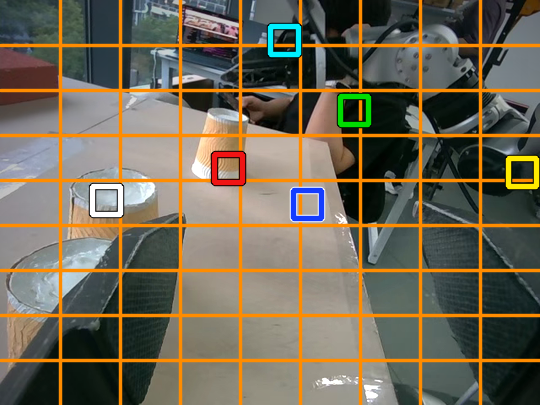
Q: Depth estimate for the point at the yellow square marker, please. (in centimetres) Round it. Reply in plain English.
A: Depth: 31 centimeters.
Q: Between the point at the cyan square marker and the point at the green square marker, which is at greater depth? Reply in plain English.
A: The farther one is the point at the green square marker.
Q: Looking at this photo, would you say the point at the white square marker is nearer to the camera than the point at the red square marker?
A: yes
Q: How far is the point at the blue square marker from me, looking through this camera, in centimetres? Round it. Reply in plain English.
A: It's 44 centimeters away.
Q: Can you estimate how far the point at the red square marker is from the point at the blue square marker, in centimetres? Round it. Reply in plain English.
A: Approximately 11 centimeters.
